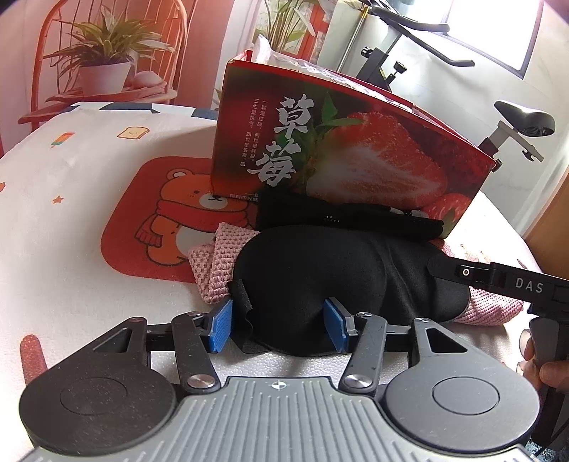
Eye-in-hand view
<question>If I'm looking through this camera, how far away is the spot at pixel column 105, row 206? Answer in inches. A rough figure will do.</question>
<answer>8 in</answer>
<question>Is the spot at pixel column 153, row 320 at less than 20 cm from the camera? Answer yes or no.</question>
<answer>yes</answer>
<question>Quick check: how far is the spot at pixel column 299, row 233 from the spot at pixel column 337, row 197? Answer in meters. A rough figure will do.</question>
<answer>0.09 m</answer>
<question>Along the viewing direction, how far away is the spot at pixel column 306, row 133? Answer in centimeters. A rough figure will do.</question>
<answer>21 cm</answer>
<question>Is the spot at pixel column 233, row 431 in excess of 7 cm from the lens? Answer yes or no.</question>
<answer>no</answer>
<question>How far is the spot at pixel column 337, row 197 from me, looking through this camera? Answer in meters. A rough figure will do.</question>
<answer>0.26 m</answer>
